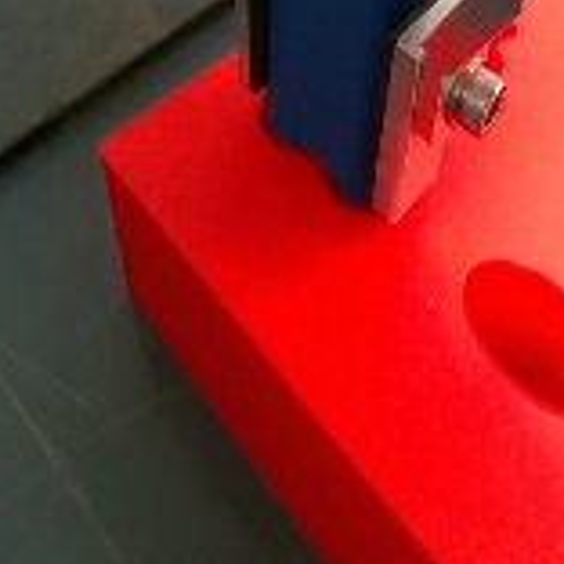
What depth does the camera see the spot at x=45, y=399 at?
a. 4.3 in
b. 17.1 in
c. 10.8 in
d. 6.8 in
d. 6.8 in
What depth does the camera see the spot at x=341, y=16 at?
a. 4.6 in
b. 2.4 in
a. 4.6 in
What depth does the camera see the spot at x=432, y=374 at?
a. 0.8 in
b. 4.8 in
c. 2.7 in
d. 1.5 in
b. 4.8 in
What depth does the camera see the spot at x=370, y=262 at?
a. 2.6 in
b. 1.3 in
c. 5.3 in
c. 5.3 in
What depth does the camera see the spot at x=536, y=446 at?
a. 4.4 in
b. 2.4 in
a. 4.4 in
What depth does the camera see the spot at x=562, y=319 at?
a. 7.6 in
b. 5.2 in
b. 5.2 in
